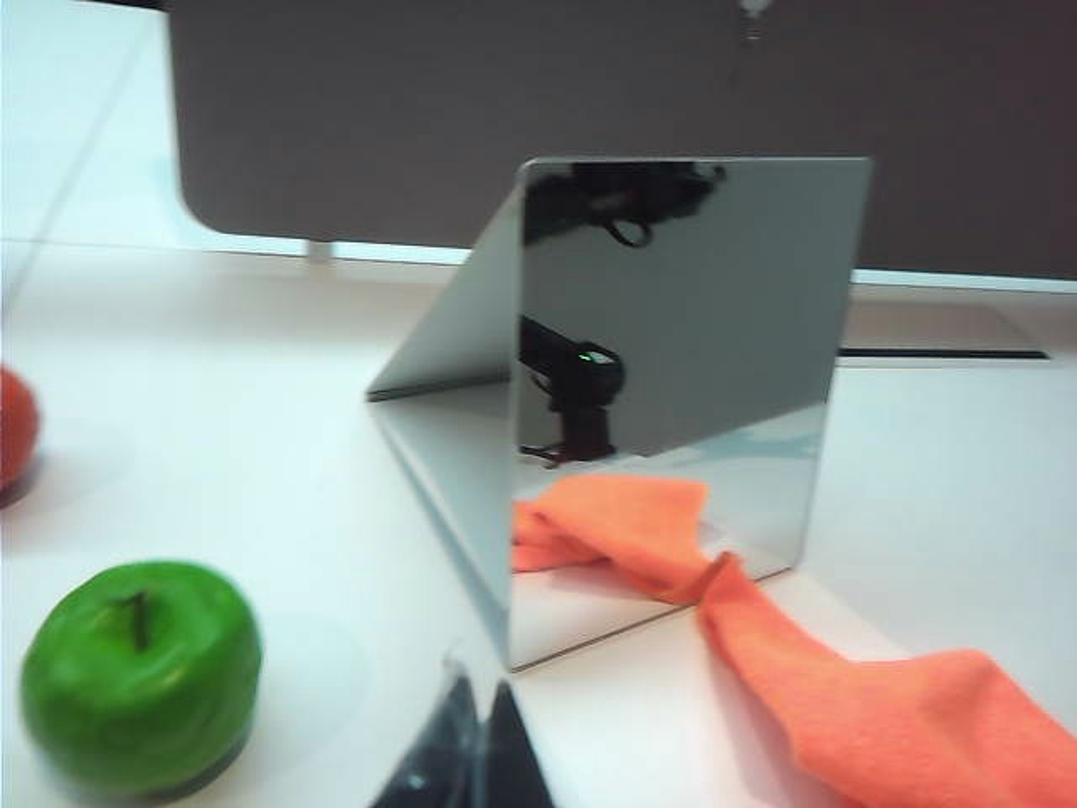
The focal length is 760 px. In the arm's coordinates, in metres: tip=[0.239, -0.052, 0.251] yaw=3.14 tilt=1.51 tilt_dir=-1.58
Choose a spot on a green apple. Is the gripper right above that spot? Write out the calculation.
Green apple: pixel (142, 674)
Going straight down, the gripper lands: below the picture
Error right in the picture ≈ -0.109 m
Error up in the picture ≈ 0.110 m
Picture right, in the arm's axes = (cos(yaw), sin(yaw)) = (cos(3.14), sin(3.14)) = (-1.000, 0.002)
Picture up, in the arm's axes = (-sin(yaw), cos(yaw)) = (-0.002, -1.000)
Move = error right × picture right + error up × picture up = -0.109 × (-1.000, 0.002) + 0.110 × (-0.002, -1.000) = (0.109, -0.110) m
Goal = tip + move = (0.239, -0.052) + (0.109, -0.110) = (0.348, -0.162) m
Length of the move = √(0.109² + (-0.110)²) = 0.155 m
Lined up (within 0.02 m)? 0.155 ≥ 0.02, so no
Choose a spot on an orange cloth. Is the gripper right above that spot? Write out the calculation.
Orange cloth: pixel (892, 706)
Going straight down, the gripper lands: below the picture
Error right in the picture ≈ 0.178 m
Error up in the picture ≈ 0.145 m
Picture right, in the arm's axes = (cos(yaw), sin(yaw)) = (cos(3.14), sin(3.14)) = (-1.000, 0.002)
Picture up, in the arm's axes = (-sin(yaw), cos(yaw)) = (-0.002, -1.000)
Move = error right × picture right + error up × picture up = 0.178 × (-1.000, 0.002) + 0.145 × (-0.002, -1.000) = (-0.178, -0.145) m
Goal = tip + move = (0.239, -0.052) + (-0.178, -0.145) = (0.061, -0.197) m
Length of the move = √((-0.178)² + (-0.145)²) = 0.230 m
Lined up (within 0.02 m)? 0.230 ≥ 0.02, so no
